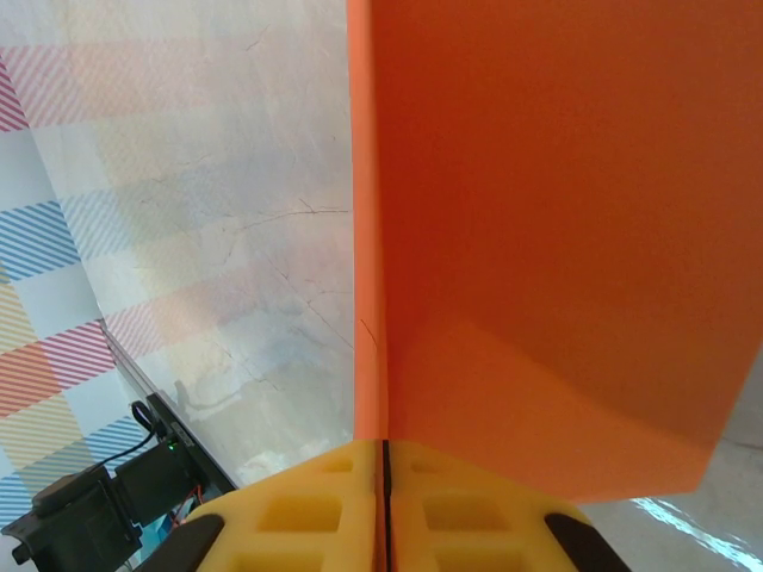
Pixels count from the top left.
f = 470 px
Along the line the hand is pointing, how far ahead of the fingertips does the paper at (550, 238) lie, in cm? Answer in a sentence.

For the fingertips to be even with the paper at (550, 238), the arm must advance 1.8 centimetres.

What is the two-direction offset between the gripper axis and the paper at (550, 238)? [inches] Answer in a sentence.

Move the gripper 1.3 inches to the right and 1.6 inches up.

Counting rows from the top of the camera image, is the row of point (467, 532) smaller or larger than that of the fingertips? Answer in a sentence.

The row number is larger for point (467, 532).

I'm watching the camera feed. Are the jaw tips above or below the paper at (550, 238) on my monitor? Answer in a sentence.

The jaw tips appear below the paper at (550, 238) in the camera image.

